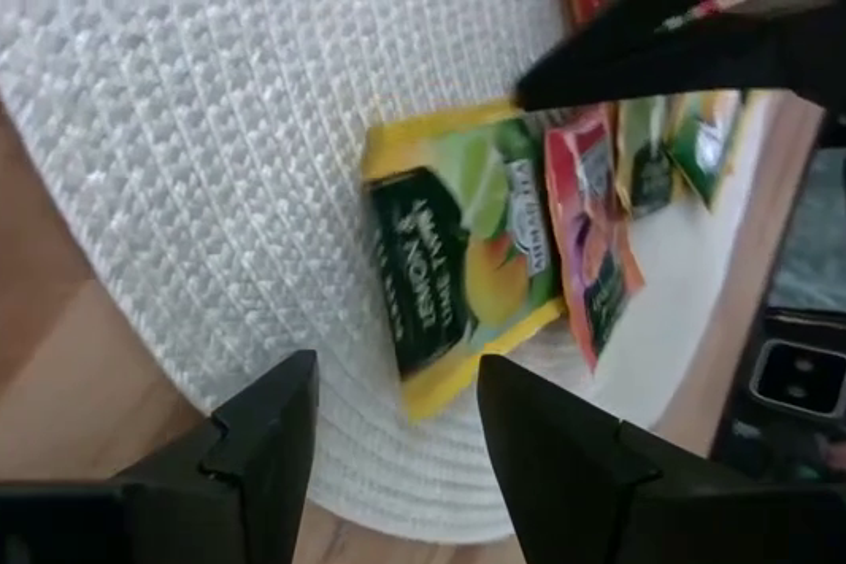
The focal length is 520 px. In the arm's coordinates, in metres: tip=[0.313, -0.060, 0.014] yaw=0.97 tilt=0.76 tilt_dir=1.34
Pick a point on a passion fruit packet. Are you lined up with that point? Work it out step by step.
Passion fruit packet: pixel (602, 278)
Where the gripper would land if lowered vertically: (373, 370)
Gap right in the picture ≈ 0.090 m
Gap up in the picture ≈ 0.017 m
Picture right, in the arm's axes = (cos(yaw), sin(yaw)) = (cos(0.97), sin(0.97)) = (0.565, 0.825)
Picture up, in the arm's axes = (-sin(yaw), cos(yaw)) = (-0.825, 0.565)
Move = gap right × picture right + gap up × picture up = 0.090 × (0.565, 0.825) + 0.017 × (-0.825, 0.565) = (0.037, 0.084) m
Target = tip + move = (0.313, -0.060) + (0.037, 0.084) = (0.350, 0.024) m
Distance to move = √(0.037² + 0.084²) = 0.092 m
Lined up (within 0.02 m)? 0.092 ≥ 0.02, so no
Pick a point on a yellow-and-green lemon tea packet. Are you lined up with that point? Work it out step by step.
Yellow-and-green lemon tea packet: pixel (648, 180)
Where the gripper would land if lowered vertically: (373, 370)
Gap right in the picture ≈ 0.130 m
Gap up in the picture ≈ 0.051 m
Picture right, in the arm's axes = (cos(yaw), sin(yaw)) = (cos(0.97), sin(0.97)) = (0.565, 0.825)
Picture up, in the arm's axes = (-sin(yaw), cos(yaw)) = (-0.825, 0.565)
Move = gap right × picture right + gap up × picture up = 0.130 × (0.565, 0.825) + 0.051 × (-0.825, 0.565) = (0.031, 0.136) m
Target = tip + move = (0.313, -0.060) + (0.031, 0.136) = (0.344, 0.076) m
Distance to move = √(0.031² + 0.136²) = 0.139 m
Lined up (within 0.02 m)? 0.139 ≥ 0.02, so no
